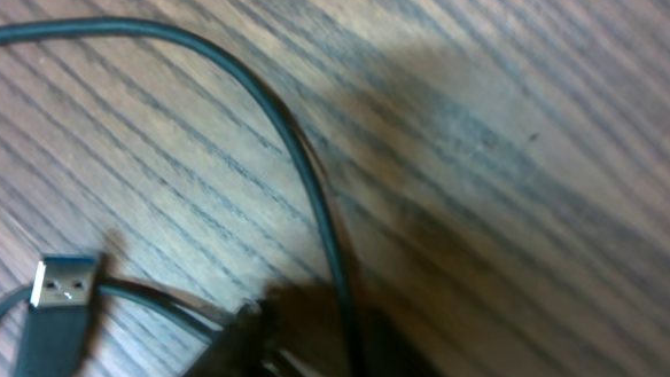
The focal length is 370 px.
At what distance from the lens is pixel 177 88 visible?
9.6cm

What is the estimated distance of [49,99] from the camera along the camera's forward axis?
100 millimetres

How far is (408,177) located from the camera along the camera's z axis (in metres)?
0.094

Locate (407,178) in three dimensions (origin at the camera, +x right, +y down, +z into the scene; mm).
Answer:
(18, -3, 94)

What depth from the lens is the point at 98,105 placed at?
0.099 meters

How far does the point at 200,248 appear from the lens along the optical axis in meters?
0.101

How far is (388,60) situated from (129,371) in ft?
0.375

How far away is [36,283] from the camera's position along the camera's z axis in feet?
0.306

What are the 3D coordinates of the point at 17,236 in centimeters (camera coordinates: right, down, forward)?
(-9.4, 1.4, 10.5)

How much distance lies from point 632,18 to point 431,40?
4.4 cm

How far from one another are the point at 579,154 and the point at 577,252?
24mm

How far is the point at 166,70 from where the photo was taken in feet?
0.316

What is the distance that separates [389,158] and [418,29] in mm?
32

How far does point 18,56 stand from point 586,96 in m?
0.148

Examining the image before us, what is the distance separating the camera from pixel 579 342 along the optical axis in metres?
0.094

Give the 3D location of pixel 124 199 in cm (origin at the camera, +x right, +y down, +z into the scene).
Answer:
(-5.9, 0.3, 10.1)

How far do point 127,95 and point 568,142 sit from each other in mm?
112

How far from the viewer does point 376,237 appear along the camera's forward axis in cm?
9.6
